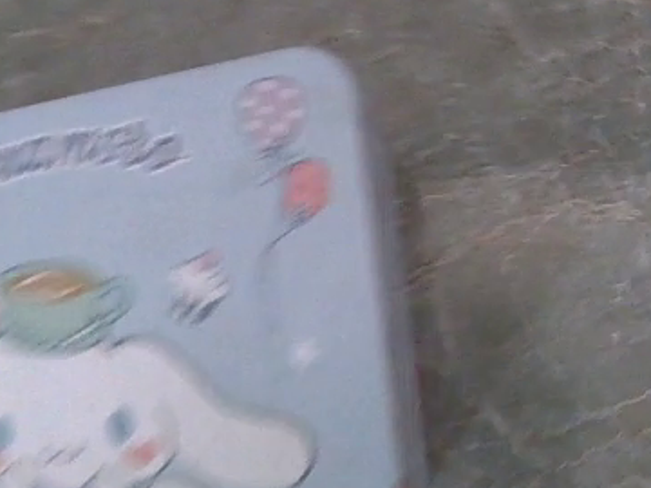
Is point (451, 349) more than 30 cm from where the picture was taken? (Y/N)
N
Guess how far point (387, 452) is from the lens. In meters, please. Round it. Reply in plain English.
The range from the camera to point (387, 452) is 0.15 m.
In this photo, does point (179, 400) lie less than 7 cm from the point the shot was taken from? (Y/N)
N
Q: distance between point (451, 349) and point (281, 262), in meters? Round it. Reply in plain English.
Measured point to point, point (451, 349) and point (281, 262) are 0.09 m apart.
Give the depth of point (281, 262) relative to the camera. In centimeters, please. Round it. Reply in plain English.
In this image, the depth of point (281, 262) is roughly 16 cm.
